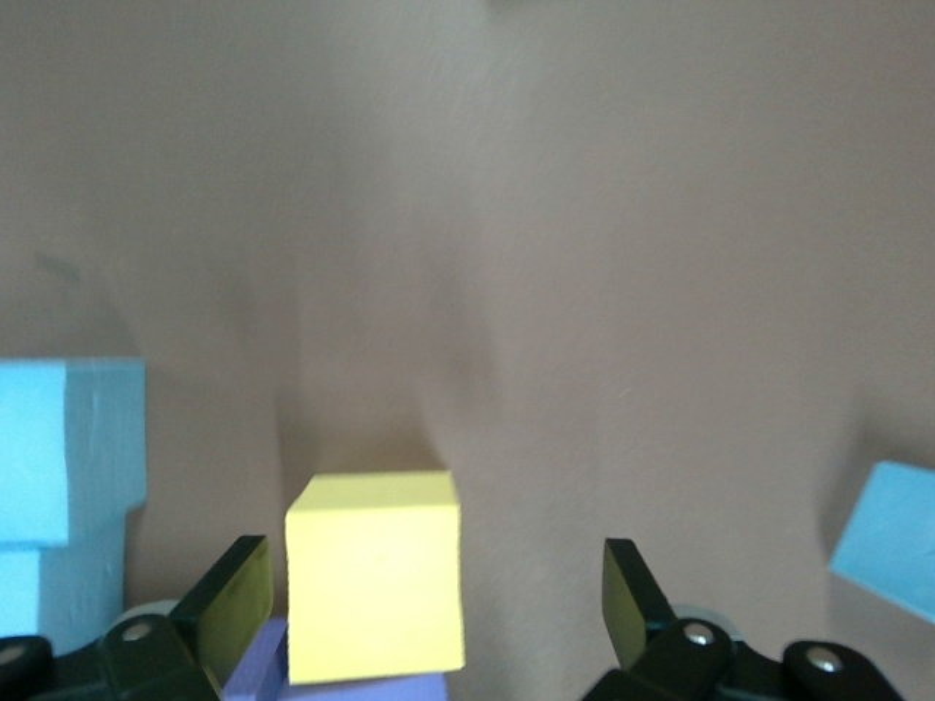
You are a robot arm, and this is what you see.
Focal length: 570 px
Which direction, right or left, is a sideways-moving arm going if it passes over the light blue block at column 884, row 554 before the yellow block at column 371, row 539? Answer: left
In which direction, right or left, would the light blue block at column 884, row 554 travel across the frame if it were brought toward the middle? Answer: left
